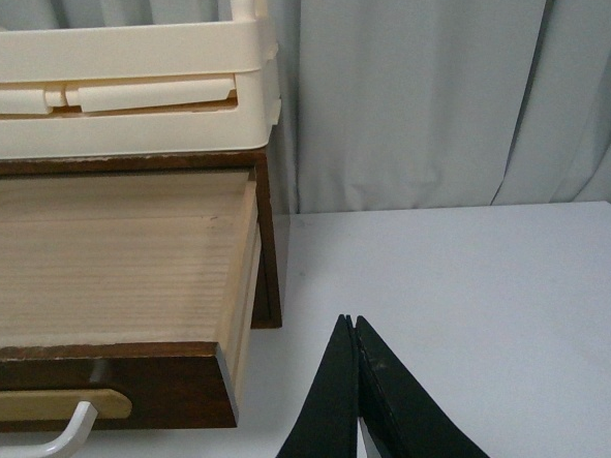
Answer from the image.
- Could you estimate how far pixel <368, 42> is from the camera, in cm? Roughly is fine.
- Roughly 55 cm from the viewpoint.
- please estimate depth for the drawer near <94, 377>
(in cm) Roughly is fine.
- About 22 cm.
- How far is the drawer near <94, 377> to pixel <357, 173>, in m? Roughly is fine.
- Around 0.51 m, point to point.
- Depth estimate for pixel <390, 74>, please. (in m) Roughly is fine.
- The camera is 0.57 m from pixel <390, 74>.
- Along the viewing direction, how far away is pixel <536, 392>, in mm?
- Somewhere near 402 mm.
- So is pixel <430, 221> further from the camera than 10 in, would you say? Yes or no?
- Yes
